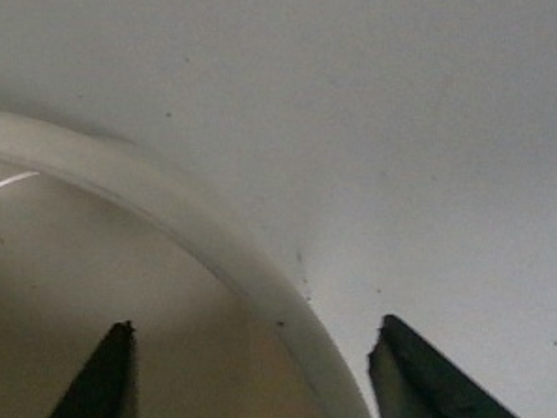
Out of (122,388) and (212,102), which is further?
(212,102)

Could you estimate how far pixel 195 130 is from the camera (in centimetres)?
15.4

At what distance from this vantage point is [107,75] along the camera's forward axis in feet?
0.494

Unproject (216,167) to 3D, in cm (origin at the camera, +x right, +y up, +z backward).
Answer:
(-1.3, 0.9, -15.5)

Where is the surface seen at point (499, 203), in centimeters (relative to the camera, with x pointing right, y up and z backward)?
(4.4, 0.1, -16.1)

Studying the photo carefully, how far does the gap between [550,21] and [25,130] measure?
0.123 metres

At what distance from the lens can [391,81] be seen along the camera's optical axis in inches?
6.15

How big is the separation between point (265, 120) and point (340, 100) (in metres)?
0.016

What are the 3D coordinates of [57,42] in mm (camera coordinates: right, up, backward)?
(-46, 35, -149)

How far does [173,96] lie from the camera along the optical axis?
6.00 inches

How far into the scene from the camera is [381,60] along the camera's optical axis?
0.156 m

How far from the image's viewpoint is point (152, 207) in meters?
0.070

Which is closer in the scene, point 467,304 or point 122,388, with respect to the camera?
point 122,388

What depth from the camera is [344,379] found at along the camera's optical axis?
74 mm

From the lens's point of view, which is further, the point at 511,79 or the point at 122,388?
the point at 511,79

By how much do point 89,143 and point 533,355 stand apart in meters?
0.124

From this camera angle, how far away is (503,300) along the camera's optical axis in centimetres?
16.3

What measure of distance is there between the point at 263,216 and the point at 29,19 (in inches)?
2.51

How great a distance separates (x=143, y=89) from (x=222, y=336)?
5.4 centimetres

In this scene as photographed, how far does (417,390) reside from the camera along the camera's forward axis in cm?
8.6

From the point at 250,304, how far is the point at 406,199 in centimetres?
9.2
